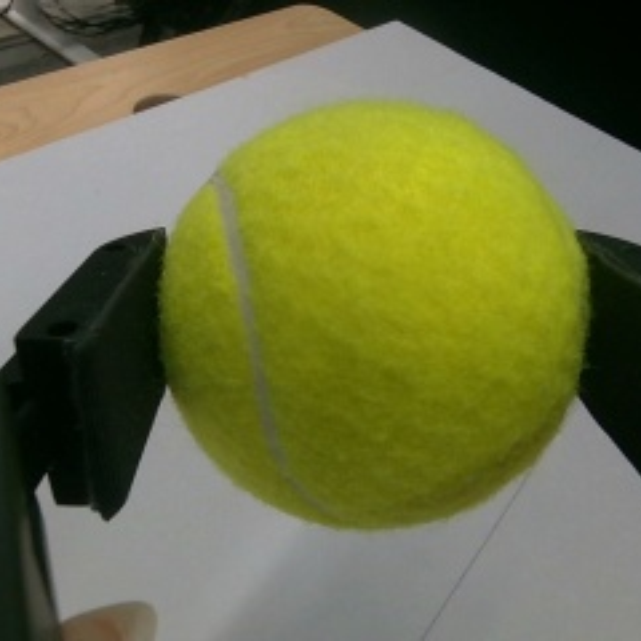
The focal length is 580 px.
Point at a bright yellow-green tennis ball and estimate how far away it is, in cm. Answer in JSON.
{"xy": [372, 289], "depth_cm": 6.0}
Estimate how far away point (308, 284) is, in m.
0.062
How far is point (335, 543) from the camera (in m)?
0.208
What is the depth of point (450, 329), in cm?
6.1
